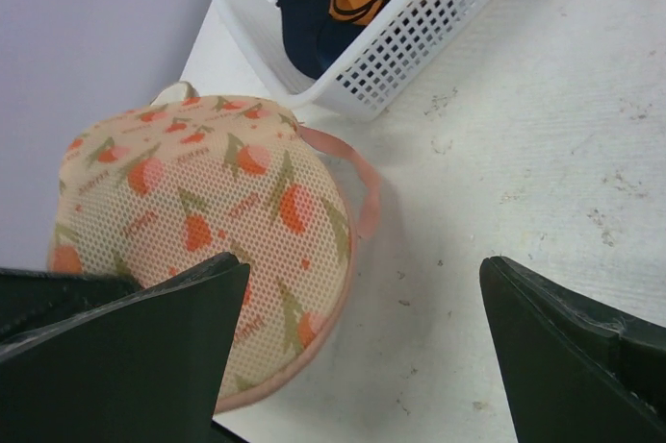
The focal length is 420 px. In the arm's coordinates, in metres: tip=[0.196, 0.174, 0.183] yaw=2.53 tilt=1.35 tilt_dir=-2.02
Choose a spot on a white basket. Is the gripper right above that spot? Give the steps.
White basket: at (433, 8)
Spot straight below the gripper: (517, 329)
Gap right in the picture ≈ -0.012 m
Gap up in the picture ≈ 0.257 m
Picture right, in the arm's axes = (cos(yaw), sin(yaw)) = (cos(2.53), sin(2.53)) = (-0.819, 0.574)
Picture up, in the arm's axes = (-sin(yaw), cos(yaw)) = (-0.574, -0.819)
Move = gap right × picture right + gap up × picture up = -0.012 × (-0.819, 0.574) + 0.257 × (-0.574, -0.819) = (-0.138, -0.217) m
Target = tip + move = (0.196, 0.174) + (-0.138, -0.217) = (0.058, -0.043) m
Distance to move = √((-0.138)² + (-0.217)²) = 0.257 m
Lined up (within 0.02 m)? 0.257 ≥ 0.02, so no
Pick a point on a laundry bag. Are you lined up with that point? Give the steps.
Laundry bag: at (194, 176)
Spot straight below the gripper: (517, 329)
Gap right in the picture ≈ -0.141 m
Gap up in the picture ≈ 0.087 m
Picture right, in the arm's axes = (cos(yaw), sin(yaw)) = (cos(2.53), sin(2.53)) = (-0.819, 0.574)
Picture up, in the arm's axes = (-sin(yaw), cos(yaw)) = (-0.574, -0.819)
Move = gap right × picture right + gap up × picture up = -0.141 × (-0.819, 0.574) + 0.087 × (-0.574, -0.819) = (0.066, -0.152) m
Target = tip + move = (0.196, 0.174) + (0.066, -0.152) = (0.262, 0.022) m
Distance to move = √(0.066² + (-0.152)²) = 0.166 m
Lined up (within 0.02 m)? 0.166 ≥ 0.02, so no
